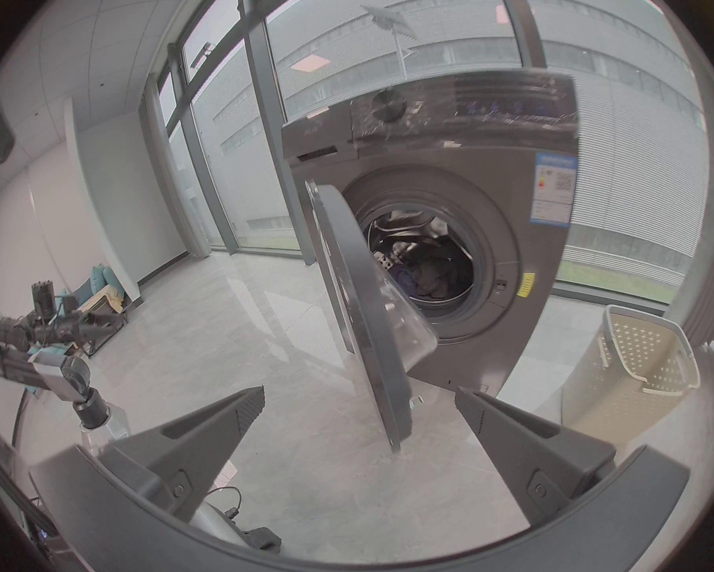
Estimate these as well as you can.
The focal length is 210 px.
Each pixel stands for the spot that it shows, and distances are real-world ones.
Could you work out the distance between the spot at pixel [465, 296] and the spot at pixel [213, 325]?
1.46 metres.
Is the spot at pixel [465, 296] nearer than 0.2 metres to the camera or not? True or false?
False.
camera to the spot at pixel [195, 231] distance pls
2.37 metres.
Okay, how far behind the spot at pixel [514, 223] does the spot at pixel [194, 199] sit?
1.92 metres.
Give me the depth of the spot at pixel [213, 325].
1.21 metres.
